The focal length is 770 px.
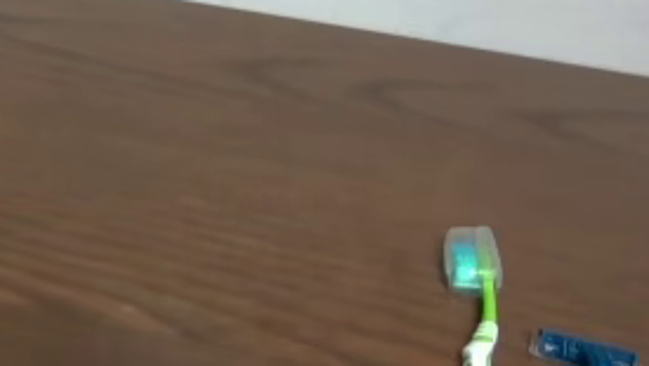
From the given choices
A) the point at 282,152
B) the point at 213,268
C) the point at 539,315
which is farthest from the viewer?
the point at 282,152

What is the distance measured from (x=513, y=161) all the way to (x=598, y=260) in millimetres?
90

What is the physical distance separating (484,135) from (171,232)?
0.758 feet

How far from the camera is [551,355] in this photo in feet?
1.16

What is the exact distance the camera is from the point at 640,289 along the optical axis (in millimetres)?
413

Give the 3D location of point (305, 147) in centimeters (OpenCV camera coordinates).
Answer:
(-1.3, -2.1, 45.8)

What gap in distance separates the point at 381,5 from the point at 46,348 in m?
0.40

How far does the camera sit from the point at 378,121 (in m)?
0.50

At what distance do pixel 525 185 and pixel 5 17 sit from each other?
364mm

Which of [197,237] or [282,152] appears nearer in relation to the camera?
[197,237]

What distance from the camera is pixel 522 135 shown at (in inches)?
20.52

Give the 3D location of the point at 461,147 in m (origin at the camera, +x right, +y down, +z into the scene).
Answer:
(0.081, -0.022, 0.494)

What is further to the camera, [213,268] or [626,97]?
[626,97]

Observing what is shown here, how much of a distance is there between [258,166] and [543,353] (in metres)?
0.17

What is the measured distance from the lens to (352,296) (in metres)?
0.36

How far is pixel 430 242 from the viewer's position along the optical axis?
0.41 m

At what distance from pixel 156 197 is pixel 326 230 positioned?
88 mm

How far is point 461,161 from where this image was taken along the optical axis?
0.48 metres

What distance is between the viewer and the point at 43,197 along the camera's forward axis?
0.37 metres

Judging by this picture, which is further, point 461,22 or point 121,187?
point 461,22

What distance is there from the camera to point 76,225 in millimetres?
357

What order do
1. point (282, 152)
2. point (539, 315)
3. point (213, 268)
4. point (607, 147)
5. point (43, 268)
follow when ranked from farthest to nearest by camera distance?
point (607, 147)
point (282, 152)
point (539, 315)
point (213, 268)
point (43, 268)

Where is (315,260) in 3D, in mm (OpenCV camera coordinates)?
(-6, 37, 376)
